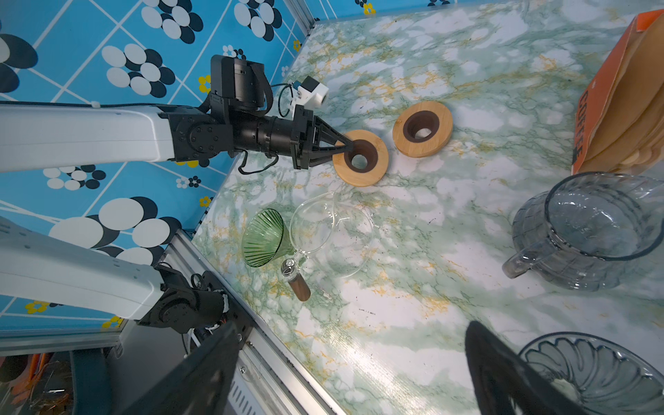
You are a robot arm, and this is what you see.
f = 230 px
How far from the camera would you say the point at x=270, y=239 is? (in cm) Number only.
41.4

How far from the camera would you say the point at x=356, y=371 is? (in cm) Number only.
33.1

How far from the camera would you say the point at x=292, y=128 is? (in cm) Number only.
35.1

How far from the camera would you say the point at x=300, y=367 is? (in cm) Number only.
36.9

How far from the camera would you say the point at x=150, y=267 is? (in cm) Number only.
37.9

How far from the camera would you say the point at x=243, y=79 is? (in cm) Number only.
33.2

